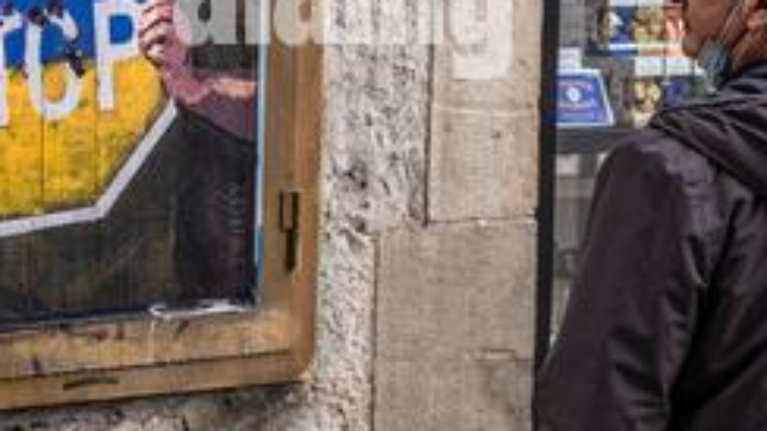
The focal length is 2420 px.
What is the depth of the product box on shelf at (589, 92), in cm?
582.4
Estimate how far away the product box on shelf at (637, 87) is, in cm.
600.4
